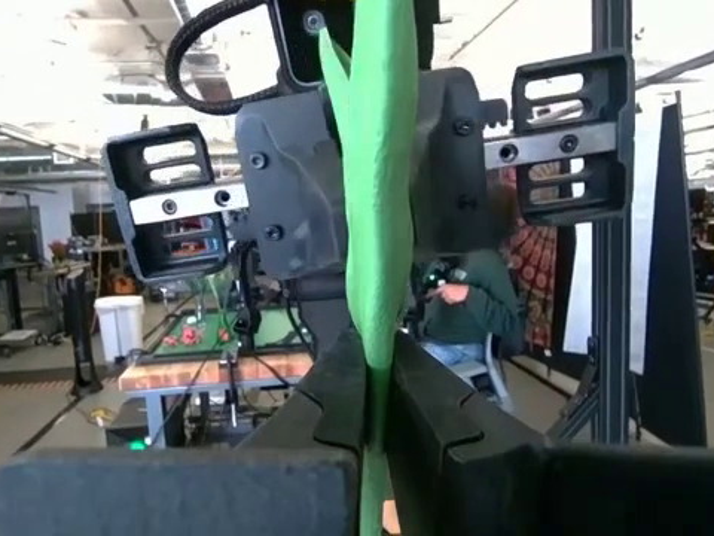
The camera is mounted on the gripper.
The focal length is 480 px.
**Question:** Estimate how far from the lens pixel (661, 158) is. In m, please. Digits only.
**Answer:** 2.45

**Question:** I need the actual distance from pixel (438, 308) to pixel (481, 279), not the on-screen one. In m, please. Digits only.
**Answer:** 0.22

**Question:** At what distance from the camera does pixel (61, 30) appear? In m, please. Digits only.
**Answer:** 4.00

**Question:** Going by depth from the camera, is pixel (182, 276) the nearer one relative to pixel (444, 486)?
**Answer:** no

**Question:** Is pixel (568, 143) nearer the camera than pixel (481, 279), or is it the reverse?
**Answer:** pixel (568, 143)

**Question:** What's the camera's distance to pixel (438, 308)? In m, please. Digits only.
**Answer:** 2.08

